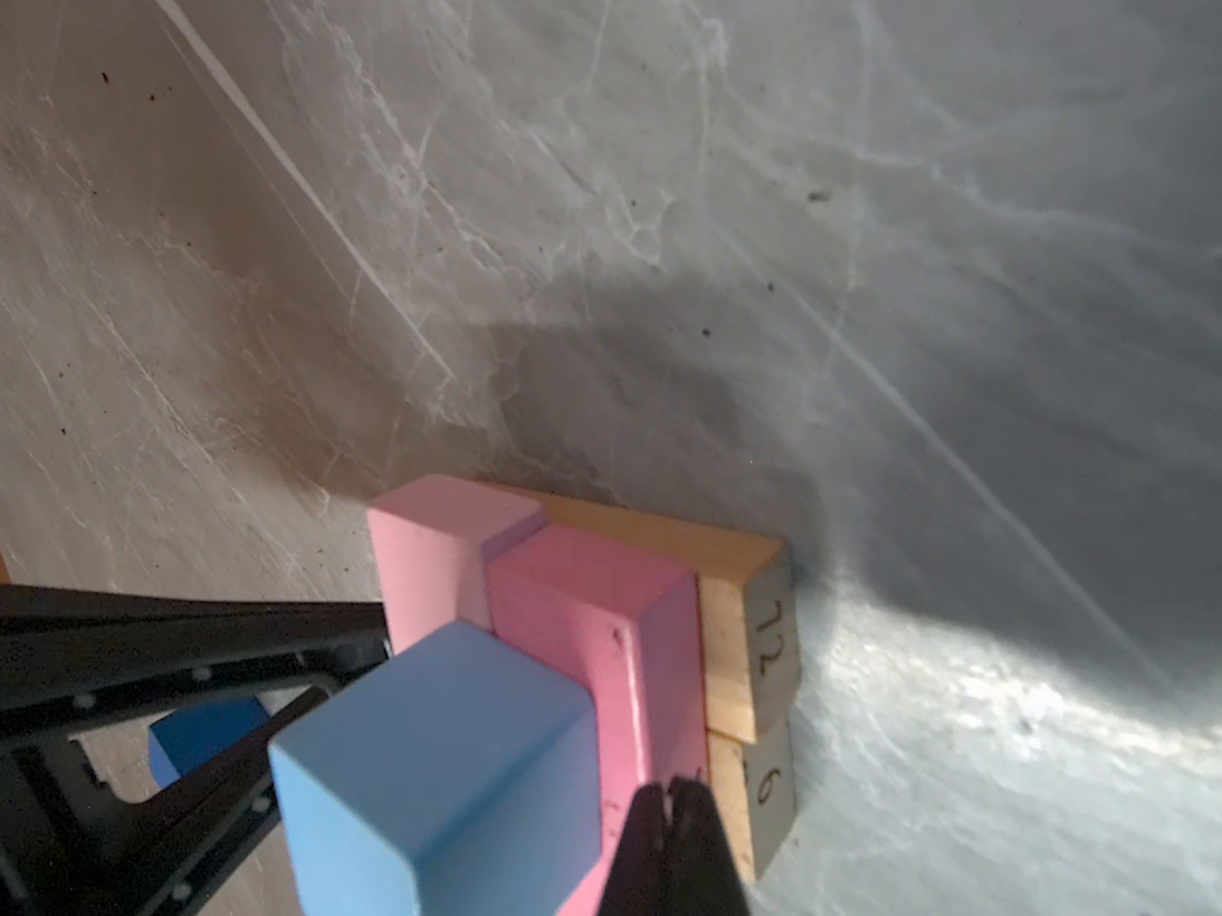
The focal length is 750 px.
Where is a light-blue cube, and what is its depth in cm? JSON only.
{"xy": [439, 773], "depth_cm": 9.3}
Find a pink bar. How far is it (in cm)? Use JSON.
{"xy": [446, 522], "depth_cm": 12.0}
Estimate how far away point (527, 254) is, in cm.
13.1
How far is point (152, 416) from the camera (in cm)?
25.7
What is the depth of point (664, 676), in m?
0.103
